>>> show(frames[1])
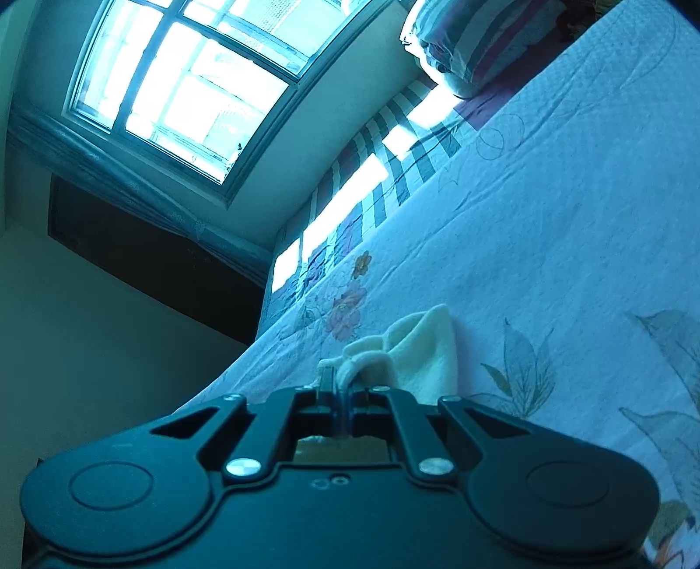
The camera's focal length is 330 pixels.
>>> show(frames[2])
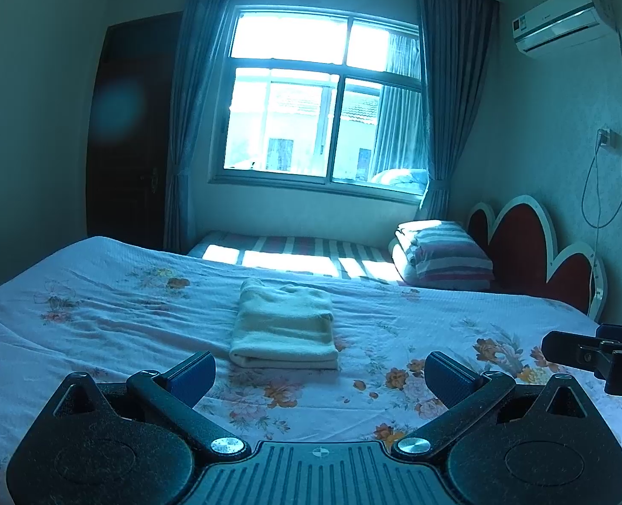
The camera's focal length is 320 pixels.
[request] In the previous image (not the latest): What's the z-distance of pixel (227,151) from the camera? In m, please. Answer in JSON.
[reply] {"estimate_m": 1.786}
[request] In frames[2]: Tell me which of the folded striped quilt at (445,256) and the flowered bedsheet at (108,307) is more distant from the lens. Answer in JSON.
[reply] {"estimate": "folded striped quilt"}
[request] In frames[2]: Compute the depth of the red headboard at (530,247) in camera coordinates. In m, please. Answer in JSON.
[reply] {"estimate_m": 1.451}
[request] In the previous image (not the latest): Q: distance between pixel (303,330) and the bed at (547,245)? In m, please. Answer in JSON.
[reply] {"estimate_m": 0.272}
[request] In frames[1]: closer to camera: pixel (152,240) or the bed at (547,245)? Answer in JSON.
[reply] {"estimate": "bed at (547,245)"}
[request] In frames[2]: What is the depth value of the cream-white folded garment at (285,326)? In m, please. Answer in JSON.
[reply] {"estimate_m": 0.564}
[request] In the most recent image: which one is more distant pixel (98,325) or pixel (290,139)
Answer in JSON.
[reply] {"estimate": "pixel (290,139)"}
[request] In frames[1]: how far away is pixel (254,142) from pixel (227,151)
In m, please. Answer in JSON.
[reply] {"estimate_m": 0.235}
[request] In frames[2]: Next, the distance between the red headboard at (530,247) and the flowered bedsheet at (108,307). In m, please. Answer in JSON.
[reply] {"estimate_m": 1.863}
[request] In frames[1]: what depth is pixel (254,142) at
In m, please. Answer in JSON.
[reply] {"estimate_m": 1.676}
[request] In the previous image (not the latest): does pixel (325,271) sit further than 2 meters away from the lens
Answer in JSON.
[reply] {"estimate": false}
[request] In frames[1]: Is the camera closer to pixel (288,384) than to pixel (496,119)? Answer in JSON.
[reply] {"estimate": false}
